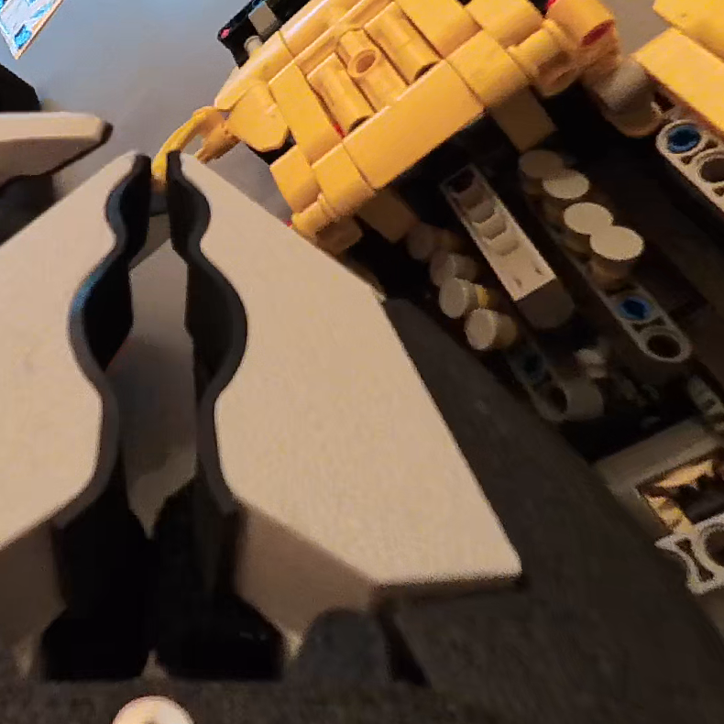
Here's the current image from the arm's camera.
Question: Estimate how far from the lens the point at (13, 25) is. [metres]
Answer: Its depth is about 0.439 metres.

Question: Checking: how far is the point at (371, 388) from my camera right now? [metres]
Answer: Looks like 0.088 metres.

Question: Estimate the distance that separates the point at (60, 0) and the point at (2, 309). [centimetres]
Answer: It comes to 41.7 centimetres.

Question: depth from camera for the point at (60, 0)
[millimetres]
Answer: Roughly 409 millimetres.

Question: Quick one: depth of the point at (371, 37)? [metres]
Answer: I'd say 0.154 metres.

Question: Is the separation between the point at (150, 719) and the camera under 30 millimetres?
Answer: no

